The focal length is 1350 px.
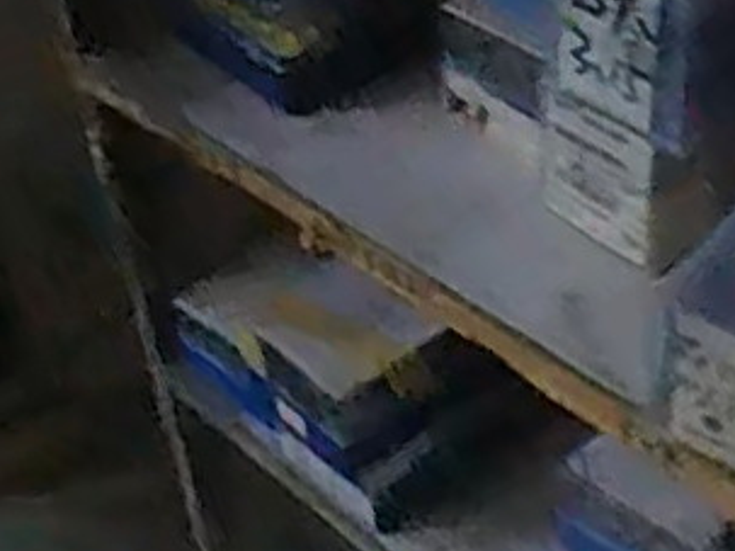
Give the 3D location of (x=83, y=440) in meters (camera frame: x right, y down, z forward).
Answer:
(-0.239, 0.139, 1.142)

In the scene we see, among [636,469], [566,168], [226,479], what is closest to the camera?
[566,168]

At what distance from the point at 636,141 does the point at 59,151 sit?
55.9 centimetres

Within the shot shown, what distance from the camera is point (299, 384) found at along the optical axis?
2.037 feet

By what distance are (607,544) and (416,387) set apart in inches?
4.36

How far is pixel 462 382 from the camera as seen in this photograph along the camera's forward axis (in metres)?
0.586

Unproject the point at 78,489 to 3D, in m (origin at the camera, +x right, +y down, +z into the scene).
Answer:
(-0.237, 0.175, 1.113)

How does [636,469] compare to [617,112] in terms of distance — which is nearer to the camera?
[617,112]

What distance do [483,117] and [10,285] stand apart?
665mm

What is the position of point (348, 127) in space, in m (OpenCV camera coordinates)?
(-0.008, -0.065, 0.586)

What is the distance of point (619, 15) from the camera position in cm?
40.9

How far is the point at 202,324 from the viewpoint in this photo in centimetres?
70.5

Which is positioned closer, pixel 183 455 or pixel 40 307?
pixel 183 455

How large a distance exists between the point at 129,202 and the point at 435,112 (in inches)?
18.34

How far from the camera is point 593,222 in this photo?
0.477m

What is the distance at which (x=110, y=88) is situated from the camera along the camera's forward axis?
23.35 inches

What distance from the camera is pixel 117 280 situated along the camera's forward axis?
3.479 ft

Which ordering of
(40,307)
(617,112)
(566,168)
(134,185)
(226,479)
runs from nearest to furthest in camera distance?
1. (617,112)
2. (566,168)
3. (226,479)
4. (134,185)
5. (40,307)

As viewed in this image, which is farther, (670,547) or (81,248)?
(81,248)

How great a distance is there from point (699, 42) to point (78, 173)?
0.617m

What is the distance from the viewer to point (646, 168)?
0.439 metres

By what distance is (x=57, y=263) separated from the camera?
1.057 meters

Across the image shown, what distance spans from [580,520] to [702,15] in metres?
0.271
